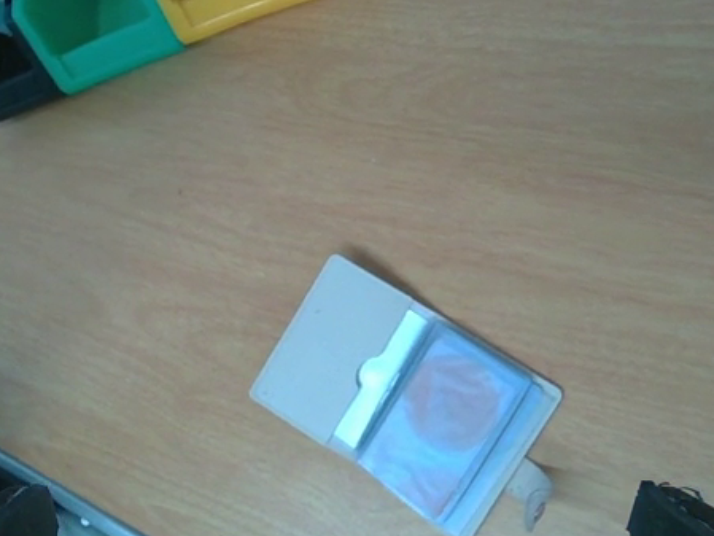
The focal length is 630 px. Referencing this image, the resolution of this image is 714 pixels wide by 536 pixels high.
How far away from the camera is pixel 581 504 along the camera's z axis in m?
0.32

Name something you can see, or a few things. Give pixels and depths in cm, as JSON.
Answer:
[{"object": "whitish sleeve", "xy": [334, 352], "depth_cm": 37.8}]

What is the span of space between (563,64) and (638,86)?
0.04 metres

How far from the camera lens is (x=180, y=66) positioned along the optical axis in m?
0.50

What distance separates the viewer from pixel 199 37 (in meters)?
0.46

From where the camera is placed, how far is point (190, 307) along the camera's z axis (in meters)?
0.45

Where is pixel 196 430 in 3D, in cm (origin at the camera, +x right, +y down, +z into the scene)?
(-11.3, 11.4, 43.0)

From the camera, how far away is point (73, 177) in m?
0.53

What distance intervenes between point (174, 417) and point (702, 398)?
0.33m

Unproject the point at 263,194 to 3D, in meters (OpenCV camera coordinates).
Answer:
(-0.067, -0.051, 0.445)

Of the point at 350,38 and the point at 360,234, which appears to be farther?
the point at 350,38

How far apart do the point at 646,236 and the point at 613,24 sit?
126 millimetres

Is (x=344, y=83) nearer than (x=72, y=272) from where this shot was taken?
Yes

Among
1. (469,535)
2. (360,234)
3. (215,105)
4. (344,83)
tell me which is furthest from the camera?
(215,105)

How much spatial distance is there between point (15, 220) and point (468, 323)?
0.42 metres

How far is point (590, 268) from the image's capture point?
346 mm

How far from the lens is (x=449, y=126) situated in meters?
0.40

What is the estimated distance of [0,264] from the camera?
547mm
